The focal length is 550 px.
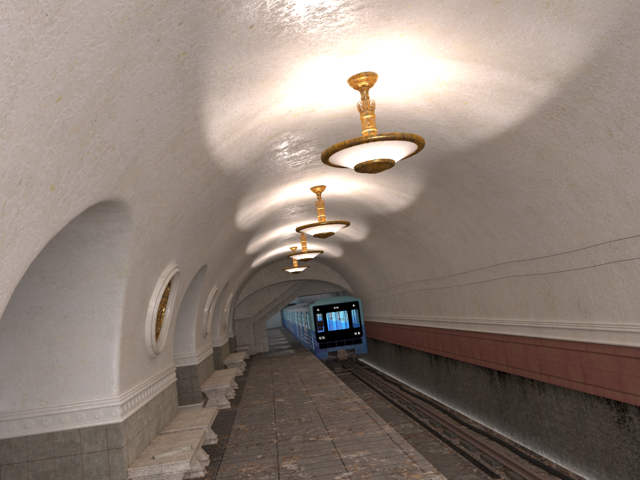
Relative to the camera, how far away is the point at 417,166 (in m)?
8.30

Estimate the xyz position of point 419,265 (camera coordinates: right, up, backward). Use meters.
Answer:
(2.38, -0.60, -13.23)

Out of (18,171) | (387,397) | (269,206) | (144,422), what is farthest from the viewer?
(387,397)

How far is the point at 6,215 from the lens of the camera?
276 cm

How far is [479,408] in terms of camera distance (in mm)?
11537

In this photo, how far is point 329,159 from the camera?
5330 millimetres

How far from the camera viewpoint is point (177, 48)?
3338 mm

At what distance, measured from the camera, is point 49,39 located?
2.36 metres

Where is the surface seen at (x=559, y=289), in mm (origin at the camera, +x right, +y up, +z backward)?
(3279, -671, -7583)

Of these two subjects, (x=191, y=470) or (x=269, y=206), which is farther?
(x=269, y=206)

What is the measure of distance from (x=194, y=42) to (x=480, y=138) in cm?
415

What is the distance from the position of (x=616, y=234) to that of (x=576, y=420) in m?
3.21

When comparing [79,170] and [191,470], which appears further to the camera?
[191,470]

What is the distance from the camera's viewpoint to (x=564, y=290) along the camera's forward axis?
7471 mm

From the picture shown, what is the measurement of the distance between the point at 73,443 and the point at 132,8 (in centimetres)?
435

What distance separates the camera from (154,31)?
9.86 ft

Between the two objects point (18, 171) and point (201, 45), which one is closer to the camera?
point (18, 171)

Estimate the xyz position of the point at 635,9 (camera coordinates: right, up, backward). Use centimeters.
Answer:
(215, 158, -379)

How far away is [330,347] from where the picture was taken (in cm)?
2240

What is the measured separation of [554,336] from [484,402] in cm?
378

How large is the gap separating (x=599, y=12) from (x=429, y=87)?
1952mm

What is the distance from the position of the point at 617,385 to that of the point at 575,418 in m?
1.44

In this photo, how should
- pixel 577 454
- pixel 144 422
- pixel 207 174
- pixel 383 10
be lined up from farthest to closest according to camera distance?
1. pixel 577 454
2. pixel 144 422
3. pixel 207 174
4. pixel 383 10
